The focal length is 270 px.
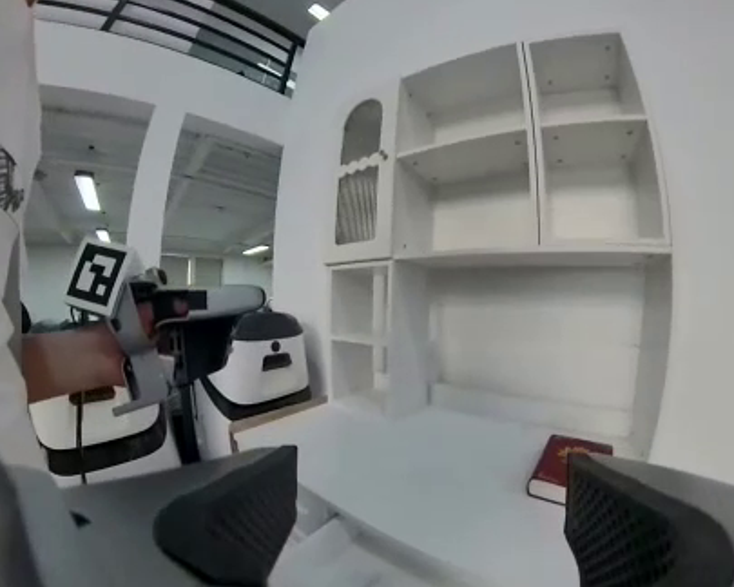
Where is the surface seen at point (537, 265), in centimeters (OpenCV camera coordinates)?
(50.0, -9.6, 71.1)

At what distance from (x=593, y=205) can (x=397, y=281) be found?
0.640 m

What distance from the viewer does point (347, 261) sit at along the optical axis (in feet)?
2.972

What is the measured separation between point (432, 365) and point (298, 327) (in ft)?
2.535

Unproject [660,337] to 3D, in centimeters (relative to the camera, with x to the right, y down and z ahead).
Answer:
(64.0, 8.1, 38.2)

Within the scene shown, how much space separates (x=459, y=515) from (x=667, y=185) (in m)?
0.788

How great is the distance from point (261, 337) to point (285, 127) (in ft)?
5.911

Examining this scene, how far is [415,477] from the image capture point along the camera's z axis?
496mm

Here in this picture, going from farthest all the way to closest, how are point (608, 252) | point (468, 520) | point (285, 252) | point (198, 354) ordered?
1. point (285, 252)
2. point (608, 252)
3. point (468, 520)
4. point (198, 354)

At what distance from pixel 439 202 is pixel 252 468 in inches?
40.77

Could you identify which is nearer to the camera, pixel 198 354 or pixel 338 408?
pixel 198 354

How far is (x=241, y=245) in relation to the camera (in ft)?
19.726

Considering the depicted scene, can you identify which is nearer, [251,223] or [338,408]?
[338,408]

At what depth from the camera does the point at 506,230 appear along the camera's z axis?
800mm

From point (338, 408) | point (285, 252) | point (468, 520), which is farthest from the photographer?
point (285, 252)

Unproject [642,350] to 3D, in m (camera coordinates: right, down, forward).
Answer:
(0.746, 0.140, 0.500)

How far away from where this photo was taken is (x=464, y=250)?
0.647 meters

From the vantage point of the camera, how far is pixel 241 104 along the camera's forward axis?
188.8 centimetres

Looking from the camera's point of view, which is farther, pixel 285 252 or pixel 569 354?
pixel 285 252

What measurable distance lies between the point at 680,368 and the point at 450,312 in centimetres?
74.2

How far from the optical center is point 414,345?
874mm

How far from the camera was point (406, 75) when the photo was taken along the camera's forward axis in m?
0.801

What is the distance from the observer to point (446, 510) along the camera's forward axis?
1.259ft
